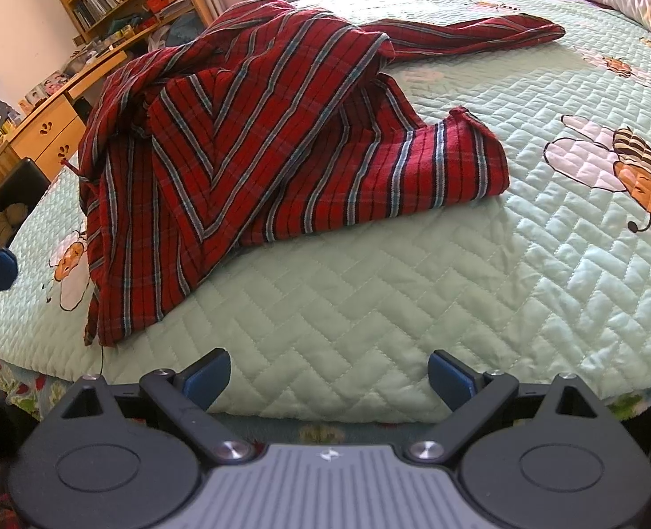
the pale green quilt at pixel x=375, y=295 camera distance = 7.6 inches
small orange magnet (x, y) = not in view
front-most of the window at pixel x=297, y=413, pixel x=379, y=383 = not in this picture
